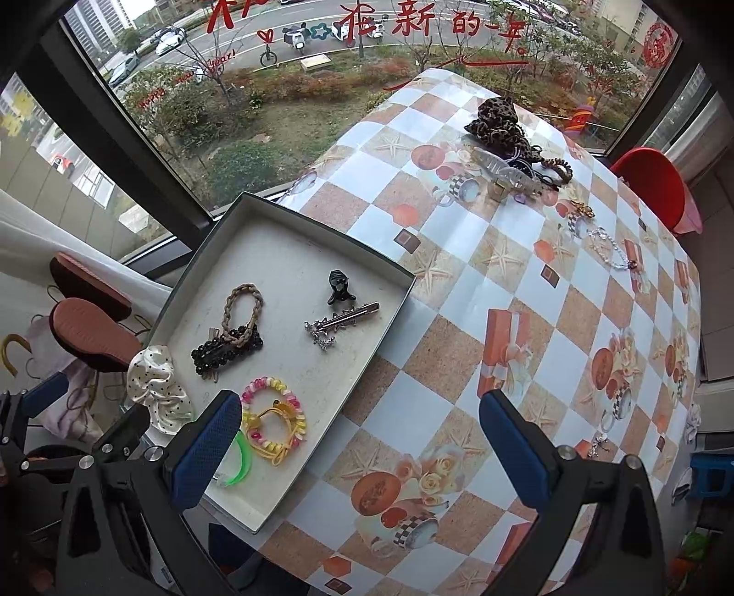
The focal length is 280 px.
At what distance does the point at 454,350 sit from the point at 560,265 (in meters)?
0.186

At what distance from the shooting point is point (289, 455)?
0.245 m

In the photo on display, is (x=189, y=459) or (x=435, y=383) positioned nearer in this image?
(x=189, y=459)

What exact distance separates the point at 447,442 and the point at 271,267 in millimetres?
256

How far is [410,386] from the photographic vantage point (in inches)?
10.32

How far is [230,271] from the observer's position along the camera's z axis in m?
0.293

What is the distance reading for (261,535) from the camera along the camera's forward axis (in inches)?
8.84

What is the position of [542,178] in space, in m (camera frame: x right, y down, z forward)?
(0.270, -0.199, 0.316)

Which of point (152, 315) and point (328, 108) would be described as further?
point (328, 108)

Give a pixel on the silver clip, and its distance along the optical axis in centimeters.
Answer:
[342, 321], 26.9 centimeters

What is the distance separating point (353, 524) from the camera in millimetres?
229

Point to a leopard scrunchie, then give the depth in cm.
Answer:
[498, 122], 30.1 cm

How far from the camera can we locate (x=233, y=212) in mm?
282

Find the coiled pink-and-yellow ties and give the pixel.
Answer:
[275, 422]

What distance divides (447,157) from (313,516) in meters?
0.461

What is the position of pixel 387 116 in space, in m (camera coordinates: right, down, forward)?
(0.043, -0.297, 0.348)

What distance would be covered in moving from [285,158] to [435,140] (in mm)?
1012

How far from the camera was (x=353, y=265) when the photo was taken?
0.946ft

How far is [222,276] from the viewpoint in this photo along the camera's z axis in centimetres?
29.2

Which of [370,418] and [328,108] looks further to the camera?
[328,108]
